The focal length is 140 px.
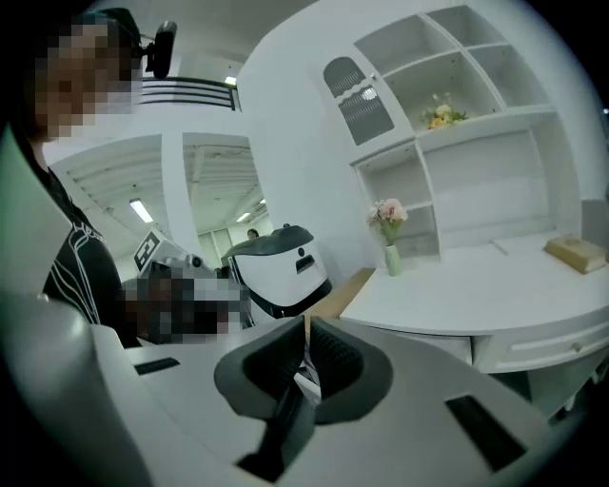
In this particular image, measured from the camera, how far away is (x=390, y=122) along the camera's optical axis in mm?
438

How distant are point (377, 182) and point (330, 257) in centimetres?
67.4

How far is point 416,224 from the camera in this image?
694mm

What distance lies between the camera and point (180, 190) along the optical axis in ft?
3.314

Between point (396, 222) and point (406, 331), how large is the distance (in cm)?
37.2

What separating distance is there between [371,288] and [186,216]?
1.467 metres

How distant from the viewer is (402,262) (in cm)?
63.8

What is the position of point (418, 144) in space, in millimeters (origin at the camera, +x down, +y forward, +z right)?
(-397, 414, 449)

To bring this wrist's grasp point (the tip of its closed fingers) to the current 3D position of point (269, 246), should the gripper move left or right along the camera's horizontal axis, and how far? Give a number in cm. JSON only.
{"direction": "left", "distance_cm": 18.9}

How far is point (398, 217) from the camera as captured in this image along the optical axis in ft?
1.535

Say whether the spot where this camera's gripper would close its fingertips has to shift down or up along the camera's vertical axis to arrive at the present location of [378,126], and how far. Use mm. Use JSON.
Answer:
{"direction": "up", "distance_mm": 564}

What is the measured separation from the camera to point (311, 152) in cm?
103.2

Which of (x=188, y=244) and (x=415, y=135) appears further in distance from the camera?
(x=188, y=244)

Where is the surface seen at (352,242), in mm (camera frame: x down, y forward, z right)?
(-13, 1011, 342)

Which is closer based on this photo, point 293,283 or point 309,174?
point 293,283

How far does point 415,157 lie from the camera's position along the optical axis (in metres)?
0.579

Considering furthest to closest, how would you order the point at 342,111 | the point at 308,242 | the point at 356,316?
the point at 308,242 → the point at 342,111 → the point at 356,316

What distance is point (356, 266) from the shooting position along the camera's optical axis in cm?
104.0

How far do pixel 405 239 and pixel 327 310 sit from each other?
0.613 meters

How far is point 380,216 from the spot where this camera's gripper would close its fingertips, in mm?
560

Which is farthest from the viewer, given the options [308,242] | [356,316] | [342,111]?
[308,242]

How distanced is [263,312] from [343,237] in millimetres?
746

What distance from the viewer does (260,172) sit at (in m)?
1.561

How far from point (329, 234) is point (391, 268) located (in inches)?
25.03

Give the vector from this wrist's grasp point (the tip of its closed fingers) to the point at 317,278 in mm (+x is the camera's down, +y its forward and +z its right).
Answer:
(182, 852, 89)

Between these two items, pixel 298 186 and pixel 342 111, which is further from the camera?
pixel 298 186

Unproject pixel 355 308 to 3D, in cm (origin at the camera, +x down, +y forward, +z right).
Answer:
(21.4, 43.6, 16.5)
